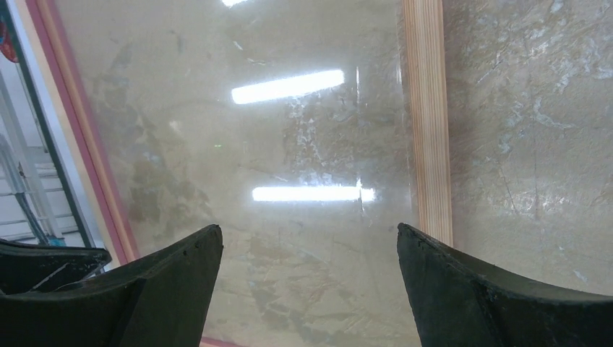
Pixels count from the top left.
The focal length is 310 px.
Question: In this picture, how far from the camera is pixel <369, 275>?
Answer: 23.6 cm.

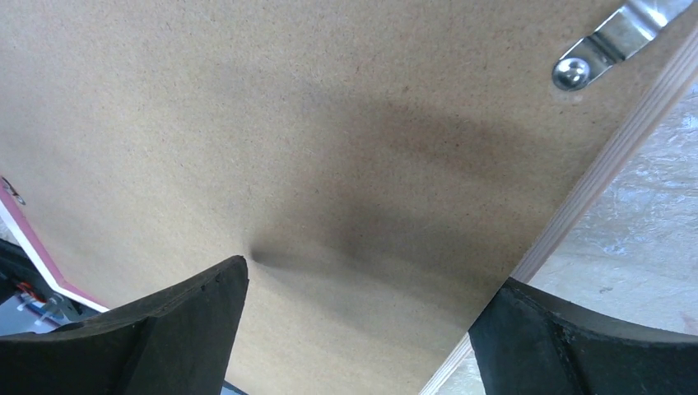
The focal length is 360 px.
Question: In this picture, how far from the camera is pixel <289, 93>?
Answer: 10.8 cm.

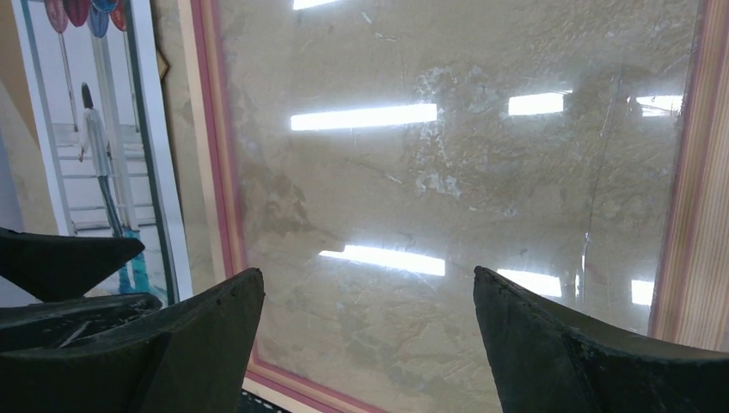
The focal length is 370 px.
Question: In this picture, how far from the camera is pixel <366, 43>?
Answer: 23.0 cm.

